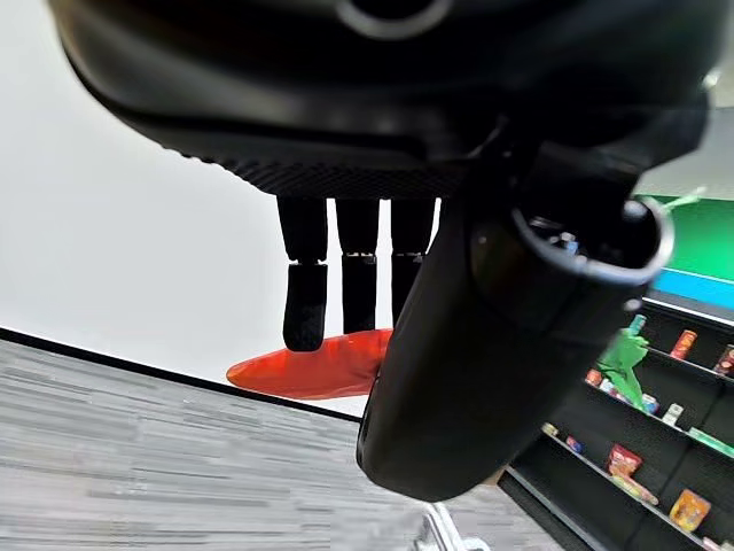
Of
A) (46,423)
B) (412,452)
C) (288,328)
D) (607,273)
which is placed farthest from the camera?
(46,423)

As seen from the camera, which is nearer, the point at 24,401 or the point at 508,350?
the point at 508,350

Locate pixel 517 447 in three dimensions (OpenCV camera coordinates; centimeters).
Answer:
(2.9, 3.5, 7.8)

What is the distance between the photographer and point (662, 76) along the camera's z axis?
0.044 metres

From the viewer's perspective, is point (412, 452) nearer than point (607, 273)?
No

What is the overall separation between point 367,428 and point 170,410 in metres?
1.649

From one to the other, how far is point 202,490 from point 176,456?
0.173 m

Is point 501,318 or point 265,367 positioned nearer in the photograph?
point 501,318

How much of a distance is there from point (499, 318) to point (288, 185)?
0.182 feet

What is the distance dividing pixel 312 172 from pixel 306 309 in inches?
3.23

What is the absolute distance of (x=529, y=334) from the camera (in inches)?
2.46

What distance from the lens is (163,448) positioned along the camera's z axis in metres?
1.207

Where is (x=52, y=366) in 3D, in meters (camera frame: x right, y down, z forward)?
(-1.259, 0.295, 1.284)

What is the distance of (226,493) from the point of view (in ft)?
3.825

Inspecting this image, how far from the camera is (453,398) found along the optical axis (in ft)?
0.242

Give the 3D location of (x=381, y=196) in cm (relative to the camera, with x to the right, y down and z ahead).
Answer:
(-0.1, -2.3, 8.9)

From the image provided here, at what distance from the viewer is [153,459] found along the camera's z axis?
113.6 cm

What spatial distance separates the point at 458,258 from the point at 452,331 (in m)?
0.014

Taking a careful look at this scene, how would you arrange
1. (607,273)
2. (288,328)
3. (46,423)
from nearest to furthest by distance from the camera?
(607,273), (288,328), (46,423)

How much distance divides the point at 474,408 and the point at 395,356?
0.020 metres

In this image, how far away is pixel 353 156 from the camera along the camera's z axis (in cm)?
6.0

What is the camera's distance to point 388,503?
1.572m

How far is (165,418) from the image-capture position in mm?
1351
